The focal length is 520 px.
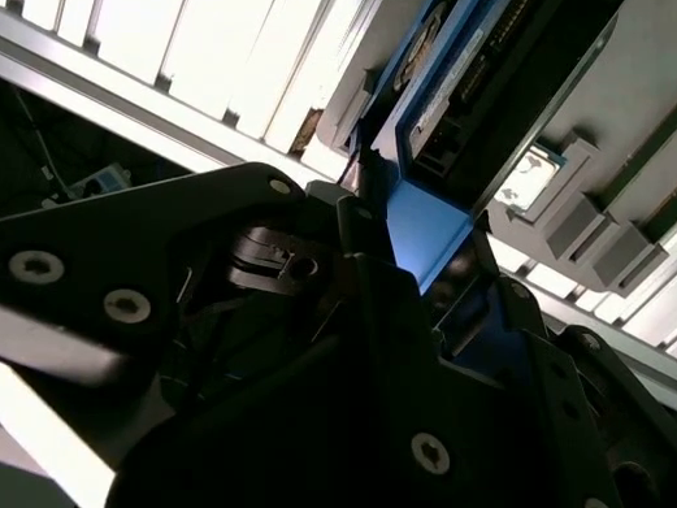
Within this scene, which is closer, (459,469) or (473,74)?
(459,469)

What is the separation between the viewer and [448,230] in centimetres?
12.7

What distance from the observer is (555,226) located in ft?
0.947

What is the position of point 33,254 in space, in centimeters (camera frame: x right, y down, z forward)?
(-4.0, 0.0, 7.0)

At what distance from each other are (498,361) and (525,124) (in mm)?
56

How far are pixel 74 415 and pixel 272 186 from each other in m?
0.061

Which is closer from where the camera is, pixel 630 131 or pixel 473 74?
pixel 473 74

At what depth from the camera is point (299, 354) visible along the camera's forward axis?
0.082m

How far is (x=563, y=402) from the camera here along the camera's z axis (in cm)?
8.3

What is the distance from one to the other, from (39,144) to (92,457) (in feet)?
4.388

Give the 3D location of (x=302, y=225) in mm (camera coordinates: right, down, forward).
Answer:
(-8, -6, 112)

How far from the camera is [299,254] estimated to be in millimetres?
107

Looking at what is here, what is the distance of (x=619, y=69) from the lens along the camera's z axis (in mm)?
246

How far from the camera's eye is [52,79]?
282mm

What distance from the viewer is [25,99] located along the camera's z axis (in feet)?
3.759

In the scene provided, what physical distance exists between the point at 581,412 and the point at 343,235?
0.177ft

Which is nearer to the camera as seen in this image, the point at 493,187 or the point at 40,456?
the point at 40,456

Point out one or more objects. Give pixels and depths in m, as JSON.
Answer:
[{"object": "disk", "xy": [473, 73], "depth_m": 0.118}]
